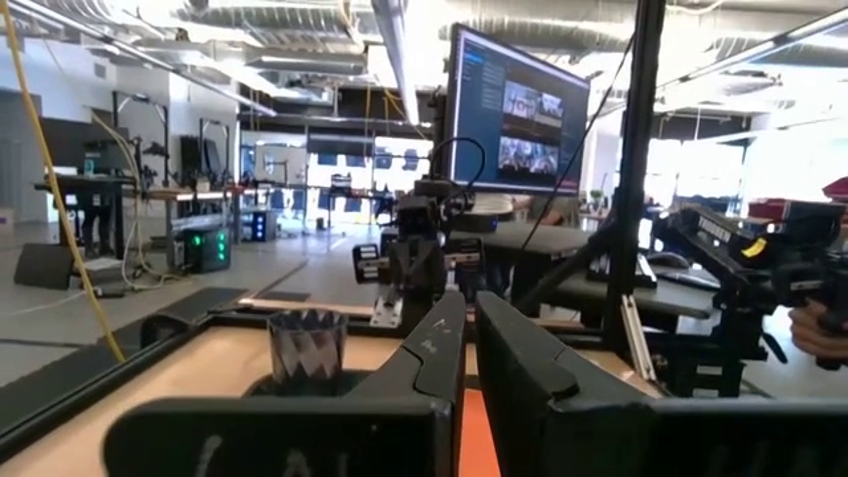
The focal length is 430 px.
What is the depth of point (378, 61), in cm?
576.2
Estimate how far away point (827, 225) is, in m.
0.67
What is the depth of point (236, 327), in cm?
76.5
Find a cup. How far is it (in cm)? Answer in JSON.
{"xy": [308, 331], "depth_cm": 46.9}
